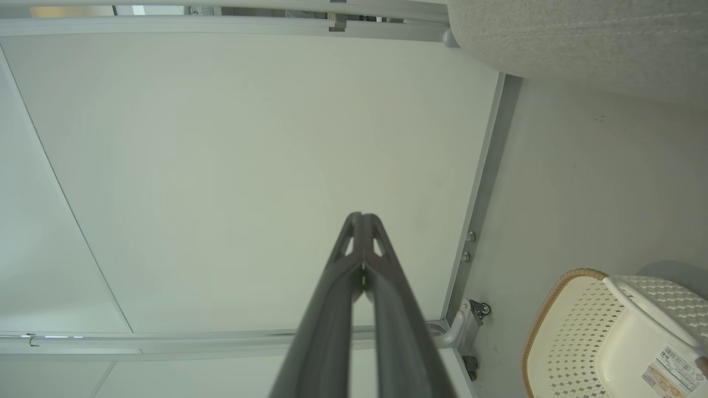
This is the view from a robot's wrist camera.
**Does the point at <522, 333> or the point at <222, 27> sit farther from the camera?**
The farther one is the point at <522, 333>.

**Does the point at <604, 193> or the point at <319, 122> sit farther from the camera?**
The farther one is the point at <319, 122>.

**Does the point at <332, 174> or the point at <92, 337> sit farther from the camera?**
The farther one is the point at <92, 337>.

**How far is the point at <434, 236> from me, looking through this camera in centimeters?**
It's roughly 86.2 cm from the lens.

